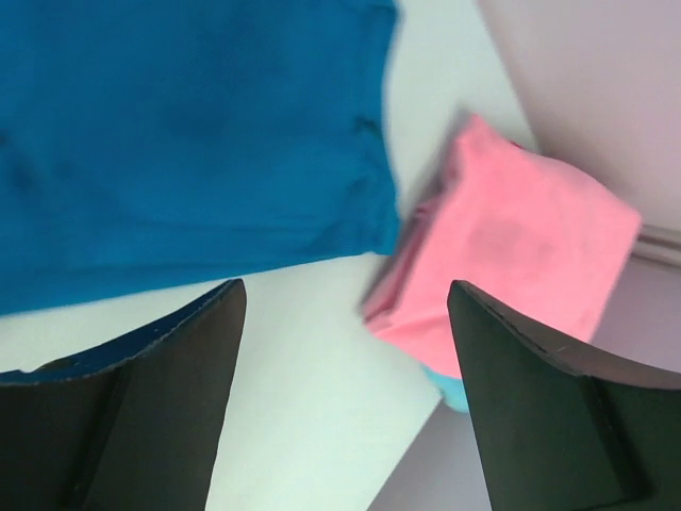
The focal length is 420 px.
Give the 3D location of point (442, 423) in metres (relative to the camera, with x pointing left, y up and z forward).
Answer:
(-0.102, -0.173, 0.436)

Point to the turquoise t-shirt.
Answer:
(453, 395)

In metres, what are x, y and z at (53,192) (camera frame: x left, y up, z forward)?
(0.140, 0.032, 0.198)

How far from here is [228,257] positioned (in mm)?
257

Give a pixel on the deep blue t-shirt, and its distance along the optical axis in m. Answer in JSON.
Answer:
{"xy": [181, 138], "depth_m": 0.228}

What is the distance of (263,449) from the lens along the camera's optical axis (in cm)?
31.8

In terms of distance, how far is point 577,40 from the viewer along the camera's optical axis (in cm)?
27.4

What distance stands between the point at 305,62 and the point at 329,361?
21.9 cm

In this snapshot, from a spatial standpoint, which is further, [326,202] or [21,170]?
[326,202]

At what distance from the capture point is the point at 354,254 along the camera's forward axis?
0.316 metres

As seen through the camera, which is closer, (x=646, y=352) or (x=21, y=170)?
(x=21, y=170)

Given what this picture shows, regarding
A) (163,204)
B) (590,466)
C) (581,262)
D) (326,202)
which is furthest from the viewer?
(581,262)

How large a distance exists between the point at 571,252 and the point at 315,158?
0.819 ft

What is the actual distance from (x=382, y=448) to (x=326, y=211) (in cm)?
24.6

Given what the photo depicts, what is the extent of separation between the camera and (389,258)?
34.1cm

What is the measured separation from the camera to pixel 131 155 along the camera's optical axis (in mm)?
215

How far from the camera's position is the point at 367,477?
396 mm

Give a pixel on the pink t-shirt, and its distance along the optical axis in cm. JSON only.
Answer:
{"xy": [517, 251], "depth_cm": 35.5}

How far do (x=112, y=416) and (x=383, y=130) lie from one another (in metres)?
0.275

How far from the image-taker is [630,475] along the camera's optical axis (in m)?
0.064
